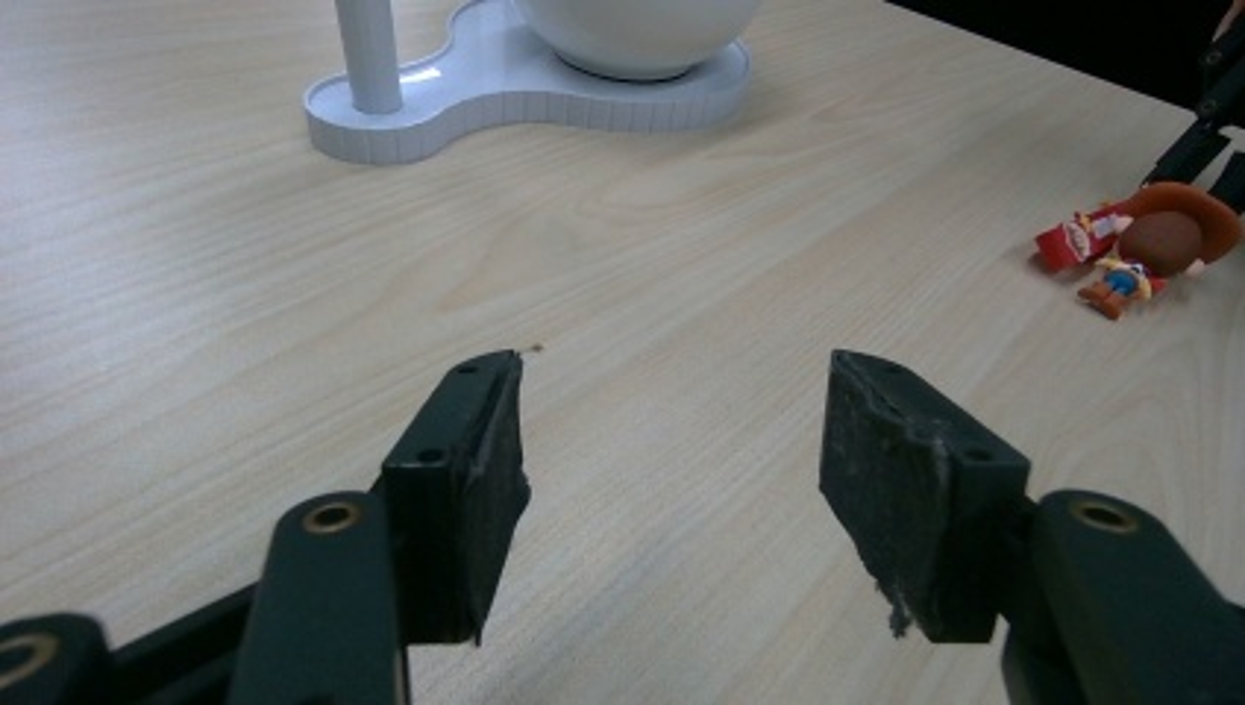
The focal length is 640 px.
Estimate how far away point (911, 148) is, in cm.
33.8
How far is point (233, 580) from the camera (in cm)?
13.6
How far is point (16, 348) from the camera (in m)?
0.171
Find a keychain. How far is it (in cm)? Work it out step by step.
Location: (1131, 251)
Opposite edges: (1120, 203), (1165, 283)
Size in pixels = sqrt((1165 - 1120)**2 + (283 - 203)**2) = 92 px
Real size ~ 3.8 cm
Depth = focal length * real size / size in pixels = 640 * 3.8 / 92 = 26.4 cm
